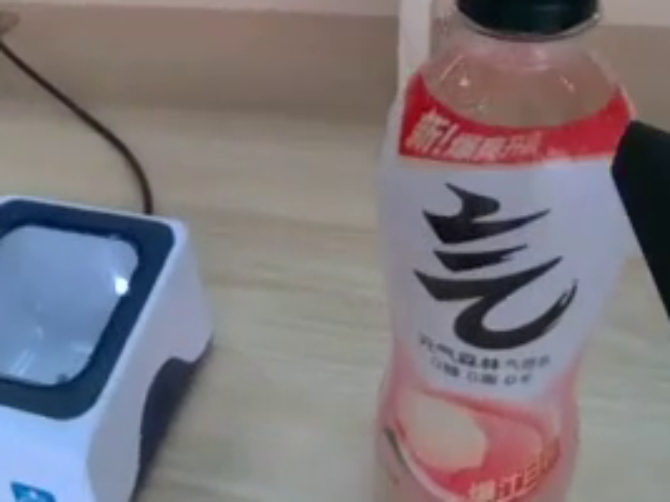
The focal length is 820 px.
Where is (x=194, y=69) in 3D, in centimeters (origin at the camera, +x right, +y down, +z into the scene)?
(-9.6, -12.4, 54.9)

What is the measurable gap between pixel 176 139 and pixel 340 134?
0.322 feet

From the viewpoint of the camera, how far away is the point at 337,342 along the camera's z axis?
36.8cm

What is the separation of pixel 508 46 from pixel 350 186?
0.908 feet

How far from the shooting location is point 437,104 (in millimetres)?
187

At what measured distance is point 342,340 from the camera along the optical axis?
36.9cm

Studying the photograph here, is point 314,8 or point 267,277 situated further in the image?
point 314,8

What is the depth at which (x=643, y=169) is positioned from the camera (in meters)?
0.117

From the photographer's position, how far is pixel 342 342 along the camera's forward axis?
36.8cm

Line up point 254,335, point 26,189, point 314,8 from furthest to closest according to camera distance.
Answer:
point 314,8 → point 26,189 → point 254,335

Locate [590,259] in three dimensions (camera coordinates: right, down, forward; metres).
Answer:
(0.058, 0.002, 0.199)

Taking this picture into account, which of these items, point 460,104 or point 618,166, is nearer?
point 618,166

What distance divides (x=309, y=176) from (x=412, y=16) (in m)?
0.116

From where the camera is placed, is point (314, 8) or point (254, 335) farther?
point (314, 8)

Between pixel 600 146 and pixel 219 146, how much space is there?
1.068 ft

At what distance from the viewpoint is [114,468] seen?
28.4cm

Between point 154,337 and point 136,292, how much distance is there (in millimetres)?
18

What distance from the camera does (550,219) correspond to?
0.614 ft

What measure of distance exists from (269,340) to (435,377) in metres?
0.142

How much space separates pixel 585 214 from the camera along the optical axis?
189 mm

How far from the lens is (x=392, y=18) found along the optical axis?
1.865 ft

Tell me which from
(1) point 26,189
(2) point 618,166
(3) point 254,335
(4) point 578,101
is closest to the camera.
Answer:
(2) point 618,166

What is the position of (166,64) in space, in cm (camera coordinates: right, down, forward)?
(-11.7, -12.9, 55.5)
